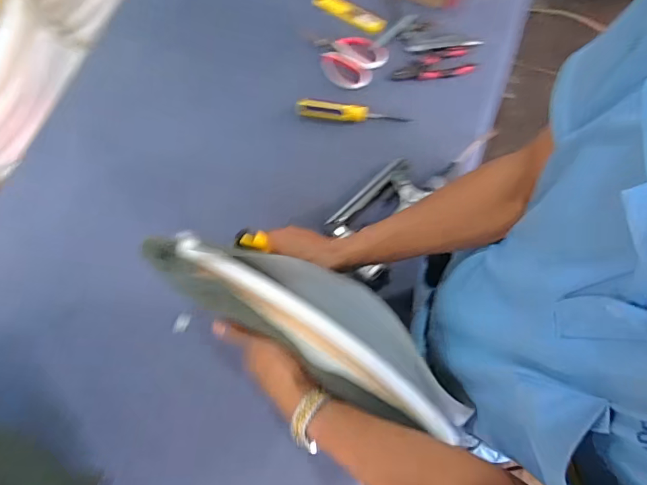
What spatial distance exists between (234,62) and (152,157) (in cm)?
24.7

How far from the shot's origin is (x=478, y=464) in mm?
351

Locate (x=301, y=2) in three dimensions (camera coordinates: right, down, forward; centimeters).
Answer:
(-4.3, -46.5, 80.6)

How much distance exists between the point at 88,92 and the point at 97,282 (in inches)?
13.98

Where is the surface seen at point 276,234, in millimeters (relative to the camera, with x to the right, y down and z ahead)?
(-53, -9, 472)

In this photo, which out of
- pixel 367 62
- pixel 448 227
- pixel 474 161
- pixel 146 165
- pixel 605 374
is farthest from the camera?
pixel 146 165

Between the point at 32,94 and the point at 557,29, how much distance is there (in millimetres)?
1851

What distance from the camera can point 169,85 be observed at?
793mm

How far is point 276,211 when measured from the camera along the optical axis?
87.3cm

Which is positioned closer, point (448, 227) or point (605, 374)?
point (605, 374)

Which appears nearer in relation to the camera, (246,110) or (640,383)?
(640,383)

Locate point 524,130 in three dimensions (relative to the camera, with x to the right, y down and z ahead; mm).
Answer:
(720, -400, 1456)

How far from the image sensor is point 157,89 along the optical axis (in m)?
0.79

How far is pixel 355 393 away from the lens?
419 millimetres

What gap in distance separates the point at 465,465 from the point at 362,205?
0.42 metres

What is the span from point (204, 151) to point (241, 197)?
11.6 centimetres

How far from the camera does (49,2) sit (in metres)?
1.23

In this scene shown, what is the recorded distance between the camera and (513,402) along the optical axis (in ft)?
1.03

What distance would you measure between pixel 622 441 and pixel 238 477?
65.4cm

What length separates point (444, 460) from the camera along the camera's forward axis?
14.05 inches

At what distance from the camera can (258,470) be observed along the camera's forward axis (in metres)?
0.72

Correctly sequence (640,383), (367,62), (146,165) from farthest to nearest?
(146,165)
(367,62)
(640,383)

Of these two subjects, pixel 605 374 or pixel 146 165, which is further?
pixel 146 165
